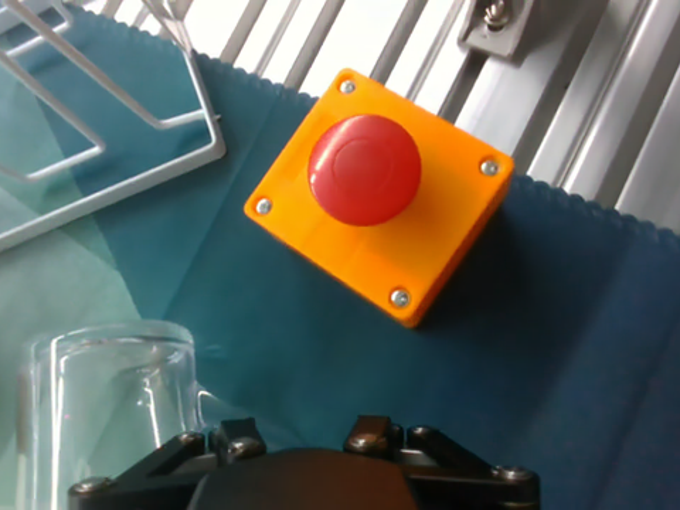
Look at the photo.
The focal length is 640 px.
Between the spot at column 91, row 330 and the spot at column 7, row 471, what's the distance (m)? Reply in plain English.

My estimate is 0.078 metres.

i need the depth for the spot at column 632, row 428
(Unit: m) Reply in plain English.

It's 0.265 metres away.

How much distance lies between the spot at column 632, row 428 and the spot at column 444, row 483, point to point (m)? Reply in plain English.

About 0.161 metres, straight-line.

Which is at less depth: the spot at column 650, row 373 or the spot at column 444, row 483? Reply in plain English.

The spot at column 444, row 483 is nearer the lens.

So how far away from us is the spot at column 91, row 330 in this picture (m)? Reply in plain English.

I'd say 0.316 metres.

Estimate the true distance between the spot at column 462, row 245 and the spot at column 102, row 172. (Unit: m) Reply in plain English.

Close to 0.199 metres.

